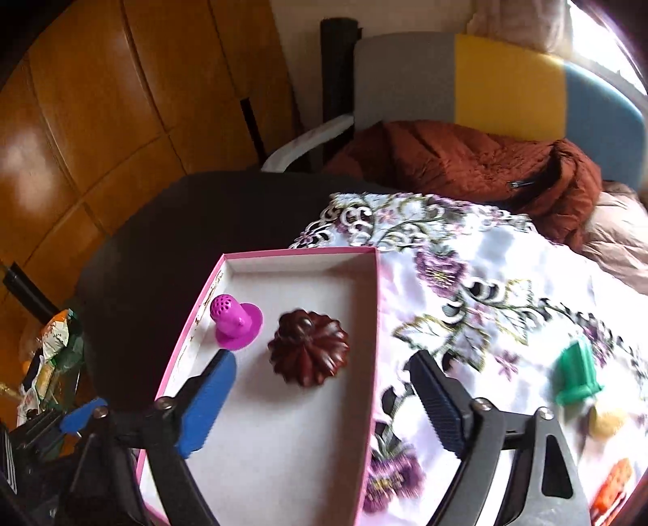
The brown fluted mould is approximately 6.2 cm in width.
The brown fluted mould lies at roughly 17.9 cm from the camera.
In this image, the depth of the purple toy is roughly 22.5 cm.
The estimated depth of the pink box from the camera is 19.3 cm.
